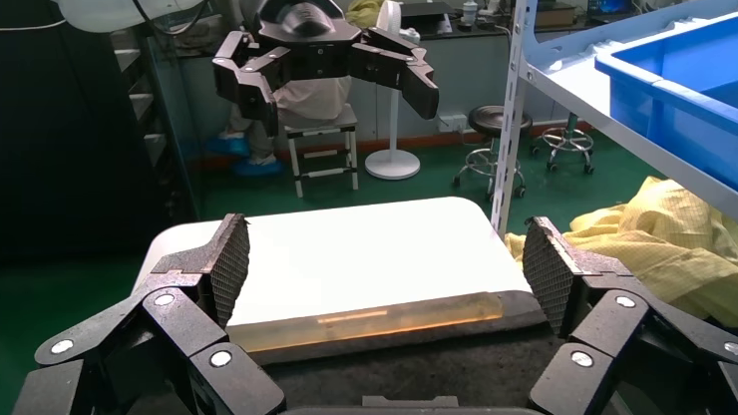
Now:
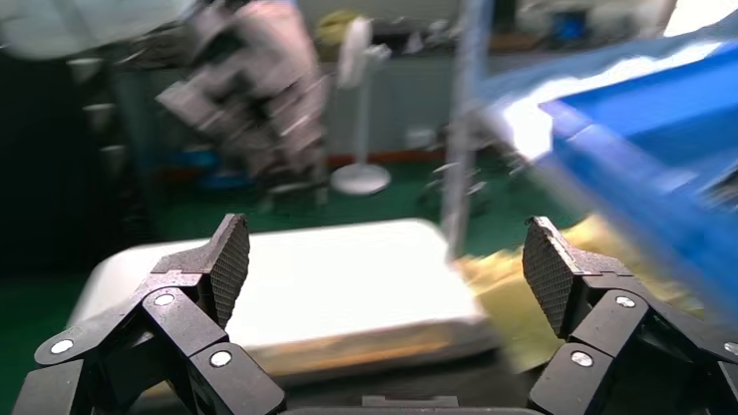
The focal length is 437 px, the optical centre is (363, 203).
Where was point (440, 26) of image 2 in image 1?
[471, 7]
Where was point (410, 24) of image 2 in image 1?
[441, 5]
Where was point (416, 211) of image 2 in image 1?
[452, 192]
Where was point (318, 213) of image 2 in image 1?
[351, 195]
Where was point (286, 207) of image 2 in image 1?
[319, 189]
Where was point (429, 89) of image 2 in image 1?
[462, 71]
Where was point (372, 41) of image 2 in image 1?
[401, 24]
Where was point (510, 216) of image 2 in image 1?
[547, 200]
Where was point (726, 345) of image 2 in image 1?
on the gripper
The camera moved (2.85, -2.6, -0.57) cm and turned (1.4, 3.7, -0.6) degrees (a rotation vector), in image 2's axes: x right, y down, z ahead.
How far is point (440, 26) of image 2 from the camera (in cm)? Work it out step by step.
Same point in image 1: (471, 7)
Lens distortion: small
With the camera's turn undone = (471, 7) rotated by (-1.4, -3.7, 0.6) degrees = (442, 23)
Disparity in y = 23 - 26 = -3 px, too small to triangulate
Depth by eye ~ 280.7 cm
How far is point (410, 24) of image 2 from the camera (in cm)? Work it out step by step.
Same point in image 1: (441, 5)
Lens distortion: small
With the camera's turn undone = (441, 5) rotated by (-1.4, -3.7, 0.6) degrees = (413, 20)
Disparity in y = 20 - 24 = -4 px, too small to triangulate
Depth by eye ~ 269.9 cm
